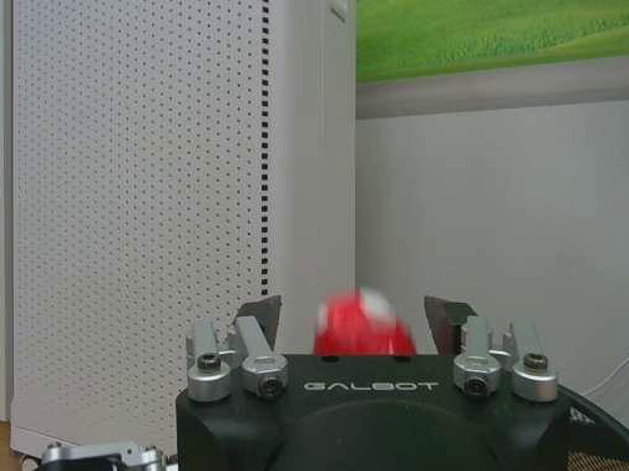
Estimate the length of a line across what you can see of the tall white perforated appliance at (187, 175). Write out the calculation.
Physical span ≈ 58.6 cm
Edges: (14, 175), (351, 175)
Span in the image = 351 − 14 = 337 px
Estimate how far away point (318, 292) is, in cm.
73.1
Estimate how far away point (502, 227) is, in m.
1.007
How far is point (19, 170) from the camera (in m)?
0.838
